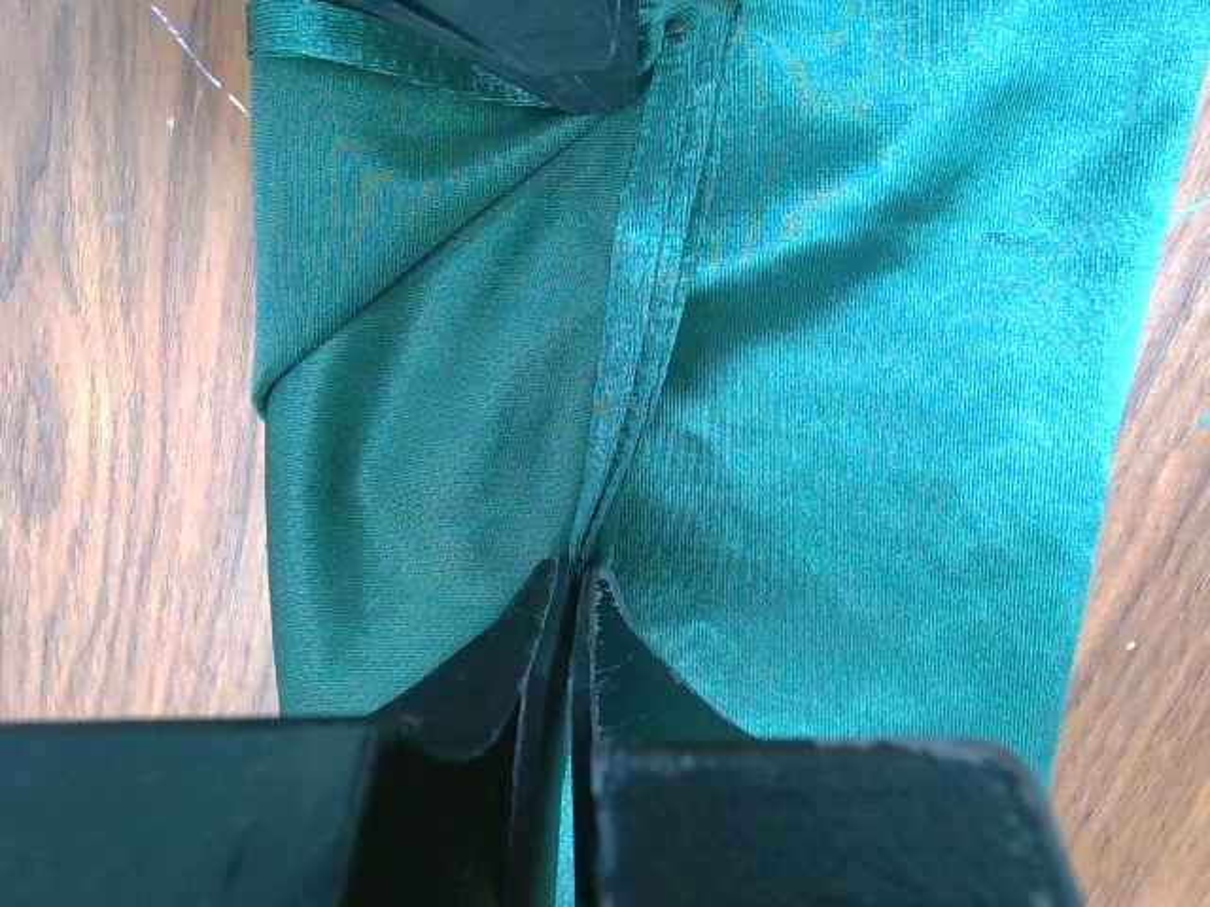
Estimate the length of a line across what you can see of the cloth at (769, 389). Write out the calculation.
Actual size ≈ 16.3 cm
Edges: (254, 389), (1125, 389)
Size in pixels = 1125 − 254 = 871 px
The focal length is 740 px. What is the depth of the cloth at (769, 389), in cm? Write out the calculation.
Depth = focal length × actual size / size in pixels = 740 × 16.3 / 871 = 13.8 cm
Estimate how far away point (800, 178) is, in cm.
12.8
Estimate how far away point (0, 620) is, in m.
0.17
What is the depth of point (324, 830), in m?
0.03
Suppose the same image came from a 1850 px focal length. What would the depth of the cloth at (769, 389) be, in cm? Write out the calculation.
Depth = focal length × actual size / size in pixels = 1850 × 16.3 / 871 = 34.6 cm
